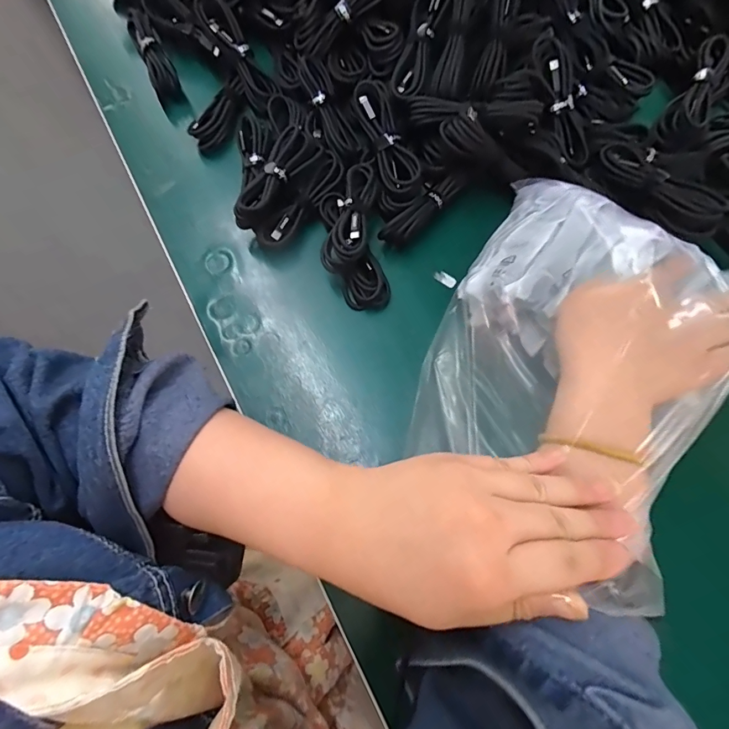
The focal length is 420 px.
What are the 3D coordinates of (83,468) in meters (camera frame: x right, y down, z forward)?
(-0.136, 0.050, 0.201)

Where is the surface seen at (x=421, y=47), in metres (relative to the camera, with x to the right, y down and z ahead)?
(0.051, -0.286, 0.376)

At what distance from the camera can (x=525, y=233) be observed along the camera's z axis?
1.092ft

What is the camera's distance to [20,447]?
8.18 inches

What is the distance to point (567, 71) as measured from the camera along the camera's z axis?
0.39m

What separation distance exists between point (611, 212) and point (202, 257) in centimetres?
35.3

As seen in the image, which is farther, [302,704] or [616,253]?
[616,253]

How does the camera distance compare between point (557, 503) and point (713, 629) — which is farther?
point (713, 629)

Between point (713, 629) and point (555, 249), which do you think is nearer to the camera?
point (555, 249)

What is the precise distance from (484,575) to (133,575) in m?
0.16

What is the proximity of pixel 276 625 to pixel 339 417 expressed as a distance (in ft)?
0.64

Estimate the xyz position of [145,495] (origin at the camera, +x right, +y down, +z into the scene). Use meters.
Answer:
(-0.114, 0.068, 0.218)

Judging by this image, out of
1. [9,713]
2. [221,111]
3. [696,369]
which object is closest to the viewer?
[9,713]

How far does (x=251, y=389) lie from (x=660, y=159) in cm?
43.3

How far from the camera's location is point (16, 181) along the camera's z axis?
1.43 meters

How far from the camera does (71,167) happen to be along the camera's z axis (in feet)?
4.73

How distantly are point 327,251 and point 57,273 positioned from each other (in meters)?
1.78

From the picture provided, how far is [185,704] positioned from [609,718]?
179 mm

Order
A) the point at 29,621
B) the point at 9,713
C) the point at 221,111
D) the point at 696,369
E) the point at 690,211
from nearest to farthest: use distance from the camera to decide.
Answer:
the point at 9,713, the point at 29,621, the point at 696,369, the point at 690,211, the point at 221,111

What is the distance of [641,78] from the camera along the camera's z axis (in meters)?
0.43

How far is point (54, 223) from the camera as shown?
155.3cm

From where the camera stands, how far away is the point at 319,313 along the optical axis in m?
0.38

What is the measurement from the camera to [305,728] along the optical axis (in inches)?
11.21
